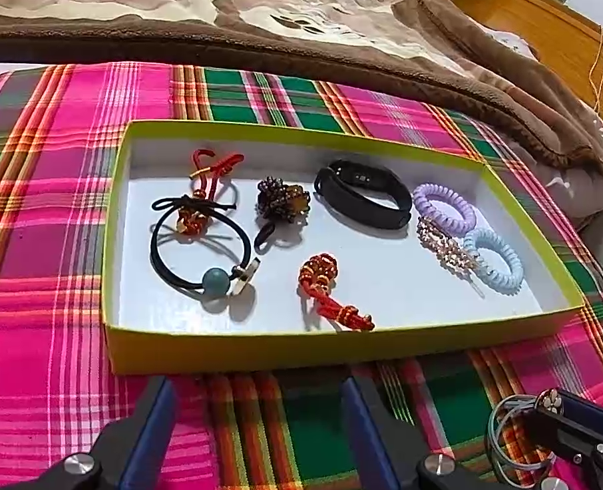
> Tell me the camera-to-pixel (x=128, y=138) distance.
around 0.216 m
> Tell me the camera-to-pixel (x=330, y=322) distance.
around 0.194 m
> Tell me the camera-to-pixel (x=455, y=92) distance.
around 0.603 m
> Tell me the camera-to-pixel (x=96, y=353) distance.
around 0.149 m
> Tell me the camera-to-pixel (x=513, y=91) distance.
around 0.866 m
